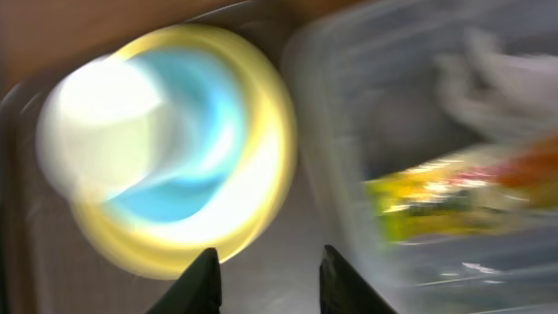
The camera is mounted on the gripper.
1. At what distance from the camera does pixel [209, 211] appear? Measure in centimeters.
25.5 centimeters
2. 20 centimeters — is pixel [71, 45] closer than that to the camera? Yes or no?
no
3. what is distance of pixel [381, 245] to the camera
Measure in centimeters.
22.5 centimeters
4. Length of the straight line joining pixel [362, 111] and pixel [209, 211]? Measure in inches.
5.3 inches
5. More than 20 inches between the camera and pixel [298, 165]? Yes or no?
no
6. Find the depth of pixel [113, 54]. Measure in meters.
0.286 meters
